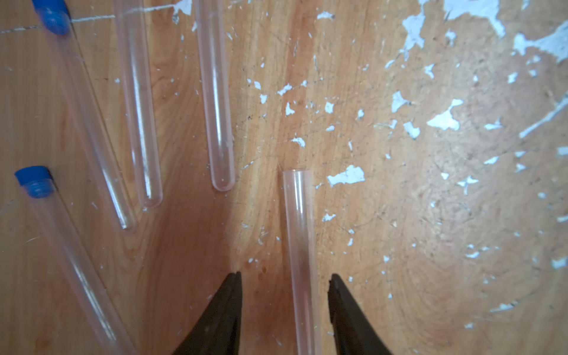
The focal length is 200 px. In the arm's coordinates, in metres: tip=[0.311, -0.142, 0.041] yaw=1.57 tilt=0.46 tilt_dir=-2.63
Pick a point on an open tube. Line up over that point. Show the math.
Open tube: pixel (299, 230)
Spot straight below the gripper: (298, 256)
Error right in the picture ≈ 0.001 m
Error up in the picture ≈ 0.016 m
Picture right, in the arm's axes = (cos(yaw), sin(yaw)) = (cos(1.57), sin(1.57)) = (0.001, 1.000)
Picture up, in the arm's axes = (-sin(yaw), cos(yaw)) = (-1.000, 0.001)
Move = error right * picture right + error up * picture up = 0.001 * (0.001, 1.000) + 0.016 * (-1.000, 0.001) = (-0.016, 0.001) m
New position = tip + move = (0.311, -0.142) + (-0.016, 0.001) = (0.295, -0.141) m
Length of the move = sqrt((-0.016)^2 + 0.001^2) = 0.016 m
Lined up to begin with (within 0.02 m)? 0.016 < 0.02, so yes
